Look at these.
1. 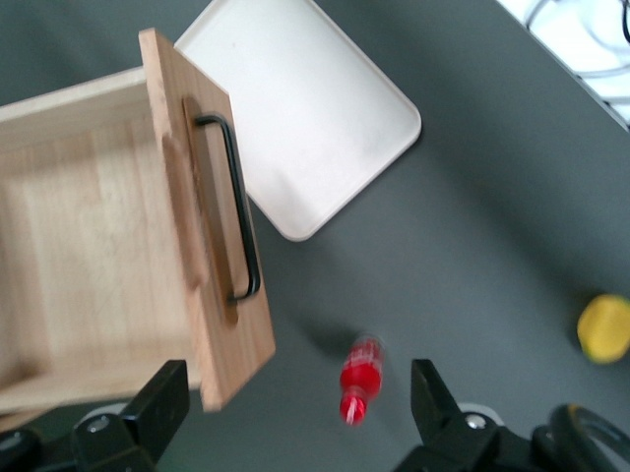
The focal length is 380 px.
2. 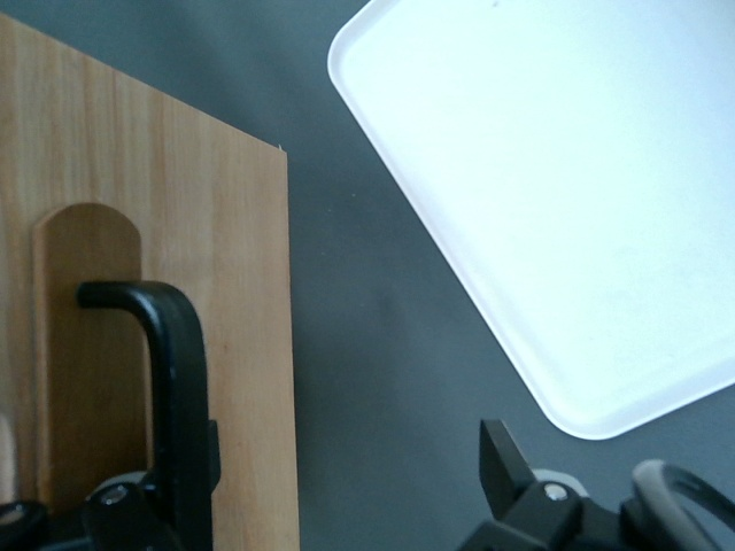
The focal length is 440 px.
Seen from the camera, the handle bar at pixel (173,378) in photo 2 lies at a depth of 4 inches.
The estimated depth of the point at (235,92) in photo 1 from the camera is 24 inches.
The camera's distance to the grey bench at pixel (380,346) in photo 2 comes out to 15 inches.
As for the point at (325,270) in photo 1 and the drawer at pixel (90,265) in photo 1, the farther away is the point at (325,270) in photo 1.
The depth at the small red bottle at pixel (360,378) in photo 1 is 17 inches.
